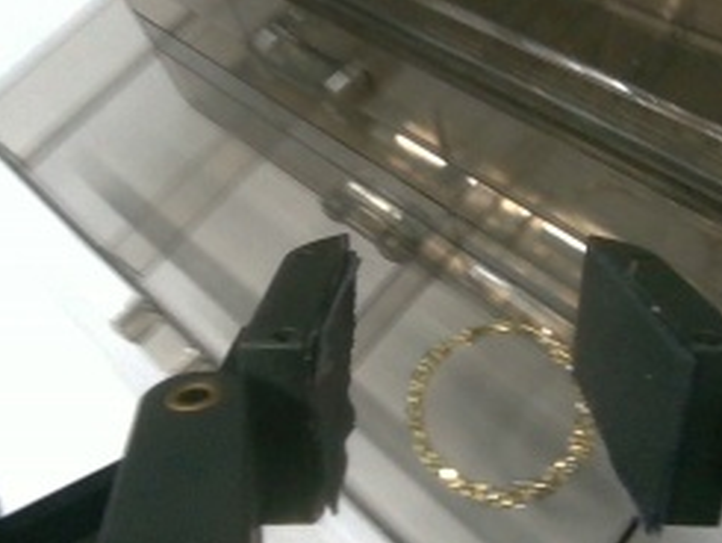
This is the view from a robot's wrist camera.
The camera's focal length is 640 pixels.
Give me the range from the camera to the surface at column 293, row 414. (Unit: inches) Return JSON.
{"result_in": 3.0}
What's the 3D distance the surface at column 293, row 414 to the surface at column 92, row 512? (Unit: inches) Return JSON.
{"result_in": 0.9}
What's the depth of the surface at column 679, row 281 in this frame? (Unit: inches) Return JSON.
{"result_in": 3.3}
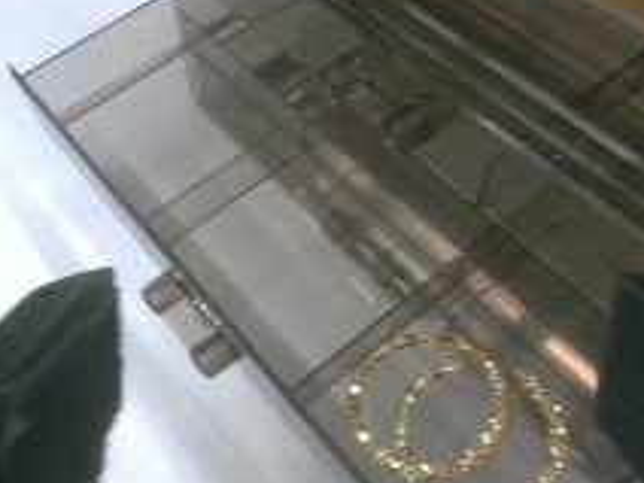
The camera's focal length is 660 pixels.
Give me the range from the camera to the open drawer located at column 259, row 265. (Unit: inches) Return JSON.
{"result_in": 9.8}
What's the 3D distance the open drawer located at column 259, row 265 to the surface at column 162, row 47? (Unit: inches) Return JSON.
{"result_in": 3.6}
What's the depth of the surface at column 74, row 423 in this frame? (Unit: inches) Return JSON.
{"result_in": 3.0}
